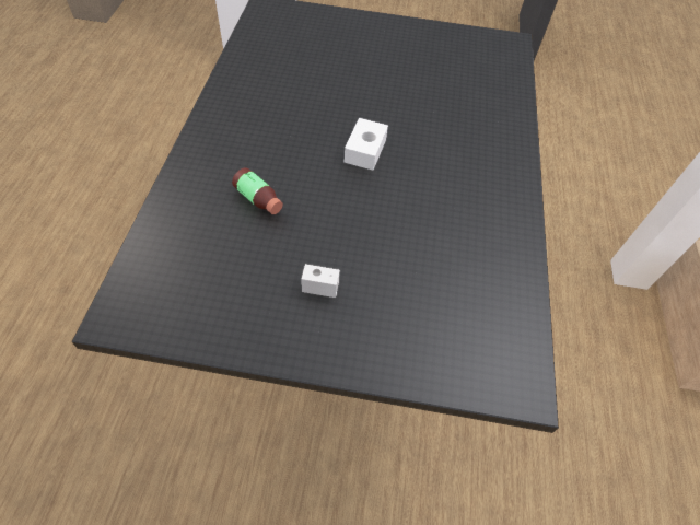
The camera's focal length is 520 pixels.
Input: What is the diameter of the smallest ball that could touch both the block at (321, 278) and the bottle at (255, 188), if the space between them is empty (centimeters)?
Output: 14.9 cm.
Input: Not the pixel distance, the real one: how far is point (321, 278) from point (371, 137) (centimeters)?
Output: 38.7 cm.
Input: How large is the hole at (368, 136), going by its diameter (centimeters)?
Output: 3.3 cm.
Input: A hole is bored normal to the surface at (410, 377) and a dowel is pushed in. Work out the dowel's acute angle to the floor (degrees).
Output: 90 deg.
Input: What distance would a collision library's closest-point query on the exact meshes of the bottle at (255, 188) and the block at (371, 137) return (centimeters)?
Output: 17.8 cm.
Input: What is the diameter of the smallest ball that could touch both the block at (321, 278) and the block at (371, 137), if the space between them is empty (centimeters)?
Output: 29.3 cm.
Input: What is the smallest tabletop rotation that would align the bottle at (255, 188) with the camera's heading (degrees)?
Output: 50 deg.
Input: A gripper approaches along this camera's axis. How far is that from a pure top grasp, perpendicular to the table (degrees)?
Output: 35 deg.
